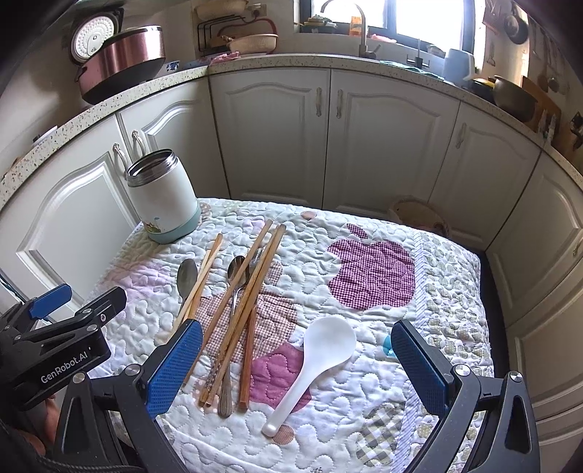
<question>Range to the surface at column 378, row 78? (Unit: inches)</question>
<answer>20.2 in.</answer>
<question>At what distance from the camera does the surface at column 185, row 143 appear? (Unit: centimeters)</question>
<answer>The camera is 64.3 cm from the surface at column 185, row 143.</answer>
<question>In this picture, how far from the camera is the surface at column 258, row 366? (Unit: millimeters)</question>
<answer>Roughly 213 mm.</answer>
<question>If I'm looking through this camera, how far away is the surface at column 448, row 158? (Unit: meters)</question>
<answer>0.642 m, roughly.</answer>
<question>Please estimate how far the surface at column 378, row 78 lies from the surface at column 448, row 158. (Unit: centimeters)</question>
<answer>It comes to 39.4 cm.</answer>
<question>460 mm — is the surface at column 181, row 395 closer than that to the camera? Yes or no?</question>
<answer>Yes</answer>
